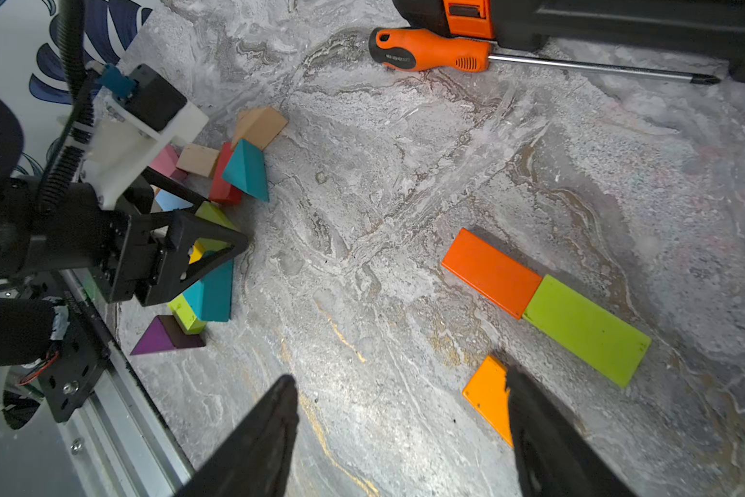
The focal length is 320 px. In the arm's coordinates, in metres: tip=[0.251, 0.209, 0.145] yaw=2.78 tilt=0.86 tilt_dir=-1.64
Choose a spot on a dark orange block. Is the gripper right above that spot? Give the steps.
Dark orange block: pixel (500, 279)
Going straight down, the gripper lands at: (470, 362)
Error right in the picture ~ 0.025 m
Error up in the picture ~ 0.048 m
Picture right, in the arm's axes = (cos(yaw), sin(yaw)) = (cos(2.78), sin(2.78)) = (-0.935, 0.354)
Picture up, in the arm's axes = (-sin(yaw), cos(yaw)) = (-0.354, -0.935)
Move = error right * picture right + error up * picture up = 0.025 * (-0.935, 0.354) + 0.048 * (-0.354, -0.935) = (-0.040, -0.036) m
New position = tip + move = (0.251, 0.209) + (-0.040, -0.036) = (0.211, 0.173) m
Distance to move = sqrt((-0.040)**2 + (-0.036)**2) = 0.054 m
Lined up (within 0.02 m)? 0.054 >= 0.02, so no
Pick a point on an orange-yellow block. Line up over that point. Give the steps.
Orange-yellow block: pixel (484, 391)
Going straight down, the gripper lands at: (470, 362)
Error right in the picture ~ 0.009 m
Error up in the picture ~ -0.014 m
Picture right, in the arm's axes = (cos(yaw), sin(yaw)) = (cos(2.78), sin(2.78)) = (-0.935, 0.354)
Picture up, in the arm's axes = (-sin(yaw), cos(yaw)) = (-0.354, -0.935)
Move = error right * picture right + error up * picture up = 0.009 * (-0.935, 0.354) + (-0.014) * (-0.354, -0.935) = (-0.003, 0.016) m
New position = tip + move = (0.251, 0.209) + (-0.003, 0.016) = (0.248, 0.225) m
Distance to move = sqrt((-0.003)**2 + 0.016**2) = 0.016 m
Lined up before moving (within 0.02 m)? 0.016 < 0.02, so yes
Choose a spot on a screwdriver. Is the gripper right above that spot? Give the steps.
Screwdriver: pixel (410, 49)
Going straight down, the gripper lands at: (470, 362)
Error right in the picture ~ -0.031 m
Error up in the picture ~ 0.227 m
Picture right, in the arm's axes = (cos(yaw), sin(yaw)) = (cos(2.78), sin(2.78)) = (-0.935, 0.354)
Picture up, in the arm's axes = (-sin(yaw), cos(yaw)) = (-0.354, -0.935)
Move = error right * picture right + error up * picture up = -0.031 * (-0.935, 0.354) + 0.227 * (-0.354, -0.935) = (-0.051, -0.223) m
New position = tip + move = (0.251, 0.209) + (-0.051, -0.223) = (0.200, -0.014) m
Distance to move = sqrt((-0.051)**2 + (-0.223)**2) = 0.229 m
Lined up (within 0.02 m)? 0.229 >= 0.02, so no
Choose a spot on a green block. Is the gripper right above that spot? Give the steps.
Green block: pixel (571, 319)
Going straight down, the gripper lands at: (470, 362)
Error right in the picture ~ 0.062 m
Error up in the picture ~ 0.025 m
Picture right, in the arm's axes = (cos(yaw), sin(yaw)) = (cos(2.78), sin(2.78)) = (-0.935, 0.354)
Picture up, in the arm's axes = (-sin(yaw), cos(yaw)) = (-0.354, -0.935)
Move = error right * picture right + error up * picture up = 0.062 * (-0.935, 0.354) + 0.025 * (-0.354, -0.935) = (-0.067, -0.001) m
New position = tip + move = (0.251, 0.209) + (-0.067, -0.001) = (0.184, 0.208) m
Distance to move = sqrt((-0.067)**2 + (-0.001)**2) = 0.067 m
Lined up (within 0.02 m)? 0.067 >= 0.02, so no
